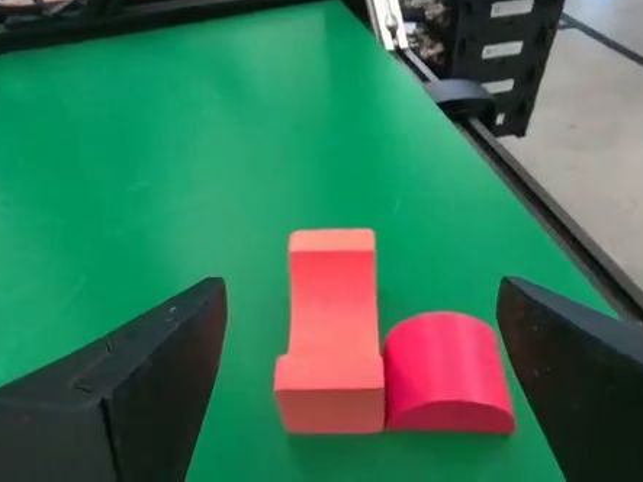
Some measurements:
(1) Is the crimson half-round block at (x=446, y=376)'s center x pixel coordinate greater than the salmon-red notched block at (x=331, y=330)'s? Return JSON.
Solution: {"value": "yes"}
(2) If the image were rotated 180 degrees, which side of the salmon-red notched block at (x=331, y=330) would the crimson half-round block at (x=446, y=376) be on, left or right? Return JSON.
Solution: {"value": "left"}
